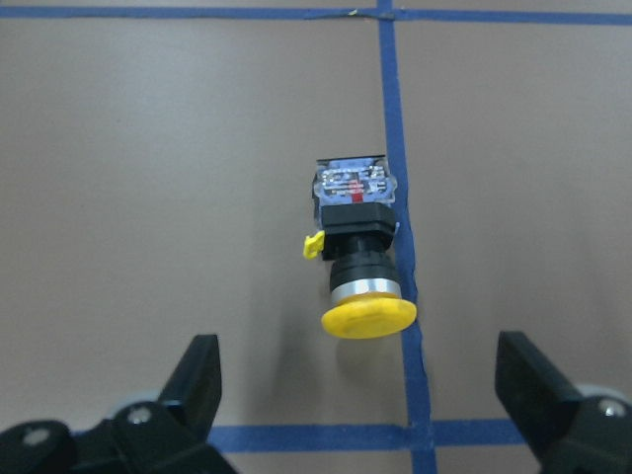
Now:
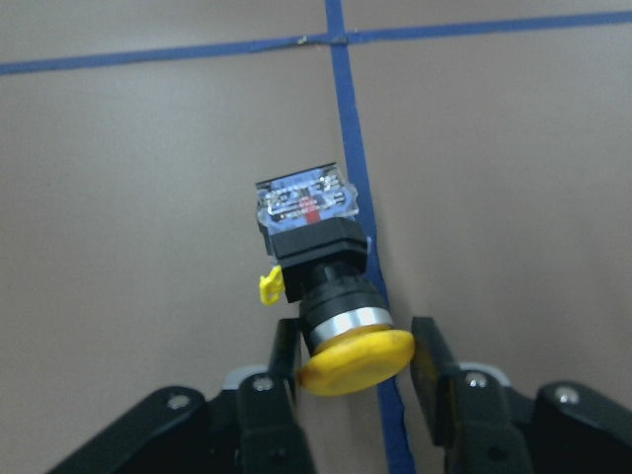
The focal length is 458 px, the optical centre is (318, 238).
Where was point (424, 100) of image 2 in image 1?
[459, 79]
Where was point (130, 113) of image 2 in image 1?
[194, 64]
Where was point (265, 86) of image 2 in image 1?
[316, 52]
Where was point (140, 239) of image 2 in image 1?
[202, 178]
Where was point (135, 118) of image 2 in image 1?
[198, 70]
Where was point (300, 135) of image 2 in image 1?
[346, 101]
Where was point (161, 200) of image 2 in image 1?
[220, 146]
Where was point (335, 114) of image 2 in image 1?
[378, 84]
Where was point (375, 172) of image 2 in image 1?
[410, 140]
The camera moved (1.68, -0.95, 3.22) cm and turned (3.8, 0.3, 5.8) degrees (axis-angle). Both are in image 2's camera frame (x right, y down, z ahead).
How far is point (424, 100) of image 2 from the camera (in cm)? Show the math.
In image 1: (459, 79)
Lens distortion: small
With the camera's turn undone = (459, 79) rotated by (-3.8, -0.3, -5.8) degrees = (439, 100)
Shift in x = 439 − 424 = 15 px
Pixels from centre = 439 − 318 = 121 px
Depth = (focal length × move right − pixels from centre × move ahead) ÷ shift = (458 × 1.68 − 121 × 3.22) ÷ 15 = (769.44 − 389.62) ÷ 15 = 379.82 ÷ 15 = 25.3 cm
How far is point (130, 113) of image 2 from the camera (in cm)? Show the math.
In image 1: (194, 64)
Lens distortion: small
With the camera's turn undone = (194, 64) rotated by (-3.8, -0.3, -5.8) degrees = (179, 111)
Shift in x = 179 − 130 = 49 px
Pixels from centre = 179 − 318 = -139 px
Depth = (focal length × move right − pixels from centre × move ahead) ÷ shift = (458 × 1.68 − (-139) × 3.22) ÷ 49 = (769.44 − (-447.58)) ÷ 49 = 1217.02 ÷ 49 = 24.8 cm
